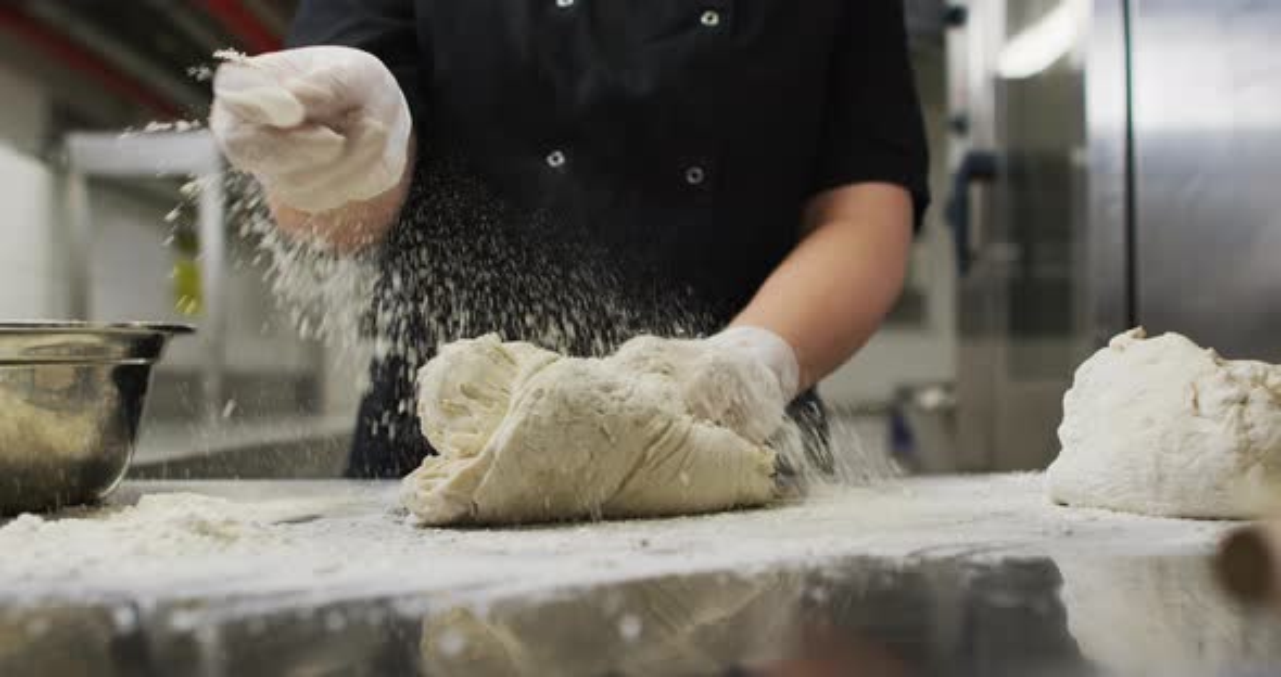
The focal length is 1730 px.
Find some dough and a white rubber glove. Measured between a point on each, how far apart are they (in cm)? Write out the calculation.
Dough: pixel (572, 441), depth ~ 95.9 cm
White rubber glove: pixel (313, 124), depth ~ 104.9 cm
Gap in the image plane ~ 24.7 cm
Depth gap = 104.9 - 95.9 = 9.0 cm
Distance = sqrt(gap in the image plane**2 + depth gap**2) = sqrt(24.7**2 + 9.0**2) = 26.3 cm
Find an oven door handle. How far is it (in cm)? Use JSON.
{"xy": [962, 202], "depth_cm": 198.1}
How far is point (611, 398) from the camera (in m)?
0.977
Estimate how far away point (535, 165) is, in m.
1.301
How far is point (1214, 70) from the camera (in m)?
1.566
